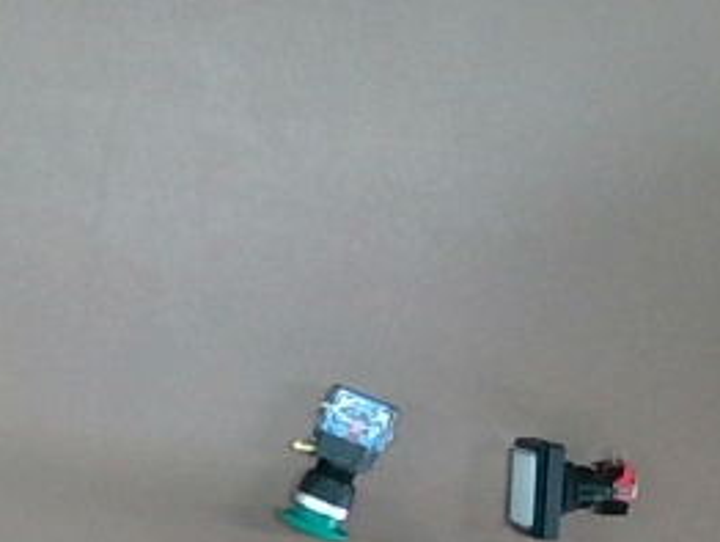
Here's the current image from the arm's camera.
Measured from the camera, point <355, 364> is 22.7 inches away.
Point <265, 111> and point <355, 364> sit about 5.6 inches from each other.
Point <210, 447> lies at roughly 22.3 inches from the camera.
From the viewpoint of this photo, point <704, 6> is 23.7 inches away.
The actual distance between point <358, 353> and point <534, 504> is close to 4.8 inches.
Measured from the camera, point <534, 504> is 22.1 inches away.
